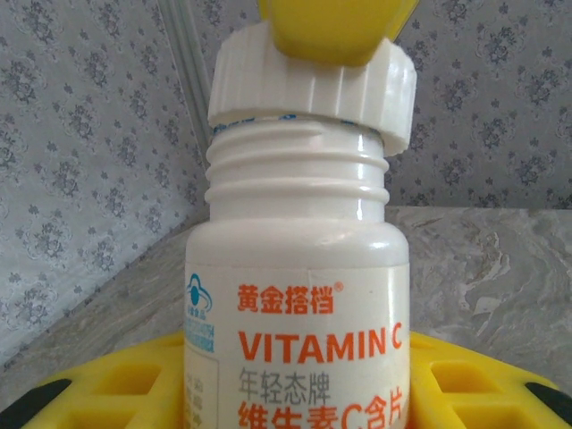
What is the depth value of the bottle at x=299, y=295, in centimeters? 5.0 cm
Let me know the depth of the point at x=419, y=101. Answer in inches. 22.8 in
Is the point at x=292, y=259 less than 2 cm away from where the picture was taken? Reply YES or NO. NO
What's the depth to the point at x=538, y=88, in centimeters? 51.0 cm
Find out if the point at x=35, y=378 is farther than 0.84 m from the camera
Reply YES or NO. NO
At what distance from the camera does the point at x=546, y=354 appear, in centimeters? 30.6 cm
